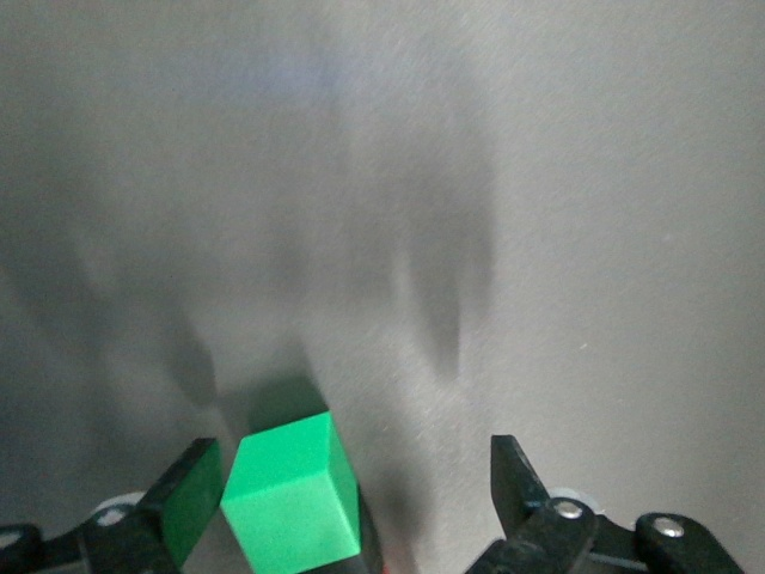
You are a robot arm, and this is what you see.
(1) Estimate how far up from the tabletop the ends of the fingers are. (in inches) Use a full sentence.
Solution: To bring its tips level with the tabletop, the hand must descend 0.7 inches.
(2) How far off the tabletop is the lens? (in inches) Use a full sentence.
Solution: The lens's height over the tabletop is 6.2 inches.
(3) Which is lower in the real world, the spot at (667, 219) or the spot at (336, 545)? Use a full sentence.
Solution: The one that's lower is the spot at (667, 219).
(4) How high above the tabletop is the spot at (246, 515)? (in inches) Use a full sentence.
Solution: Relative to the tabletop, the height of the spot at (246, 515) is 1.6 inches.
